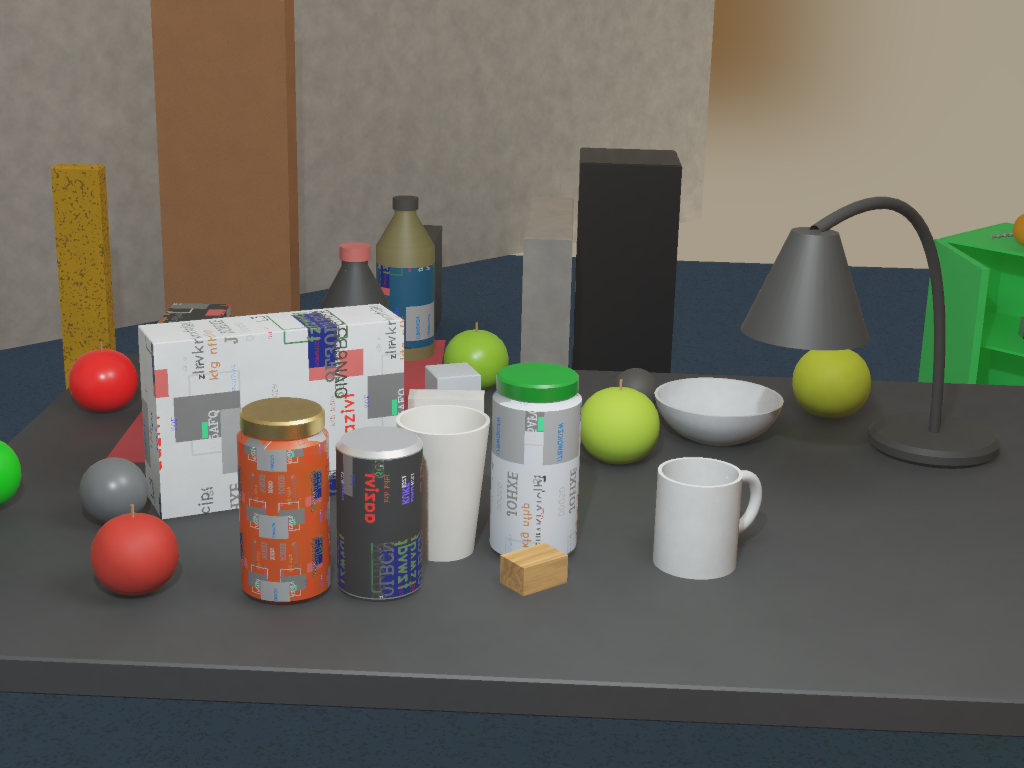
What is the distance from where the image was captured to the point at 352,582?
3.717ft

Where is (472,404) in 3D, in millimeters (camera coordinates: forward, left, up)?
(1493, 40, -21)

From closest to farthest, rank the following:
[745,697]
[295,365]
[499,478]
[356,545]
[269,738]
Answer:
[745,697] → [356,545] → [499,478] → [295,365] → [269,738]

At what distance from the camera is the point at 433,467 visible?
117.6cm

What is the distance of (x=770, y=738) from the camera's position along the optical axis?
8.343ft

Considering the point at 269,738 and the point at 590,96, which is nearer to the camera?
the point at 269,738

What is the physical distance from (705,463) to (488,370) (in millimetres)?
436

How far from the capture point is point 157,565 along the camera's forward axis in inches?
43.87

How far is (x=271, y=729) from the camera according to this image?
8.310ft

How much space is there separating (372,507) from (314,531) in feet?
0.158

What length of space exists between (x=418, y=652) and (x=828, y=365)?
26.03 inches

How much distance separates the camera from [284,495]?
43.06 inches

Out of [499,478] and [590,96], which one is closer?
[499,478]

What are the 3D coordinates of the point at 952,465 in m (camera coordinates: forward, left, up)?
(1.439, -0.426, -0.079)

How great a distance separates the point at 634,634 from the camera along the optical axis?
1094 mm

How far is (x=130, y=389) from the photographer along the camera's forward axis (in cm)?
153.3

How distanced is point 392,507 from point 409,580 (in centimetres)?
6.5
